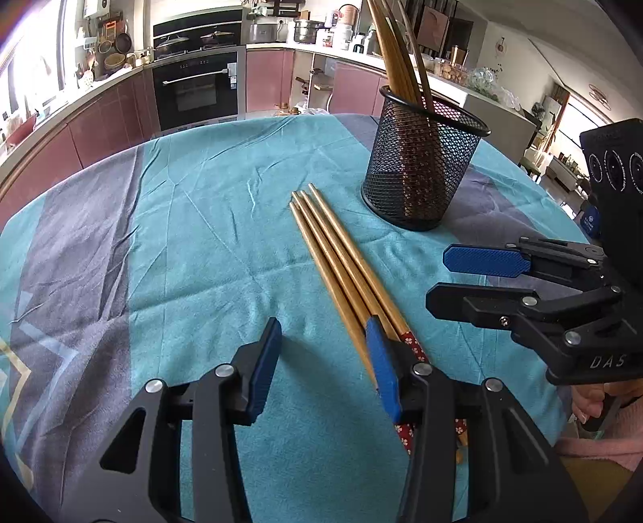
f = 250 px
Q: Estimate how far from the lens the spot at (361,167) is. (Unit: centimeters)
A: 24.4
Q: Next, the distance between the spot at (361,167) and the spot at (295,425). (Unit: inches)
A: 9.2
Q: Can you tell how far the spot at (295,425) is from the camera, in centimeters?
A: 9.8
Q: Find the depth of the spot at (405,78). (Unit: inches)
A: 6.0
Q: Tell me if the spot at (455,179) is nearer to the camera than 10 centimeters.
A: No
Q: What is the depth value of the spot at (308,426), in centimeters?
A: 9.8
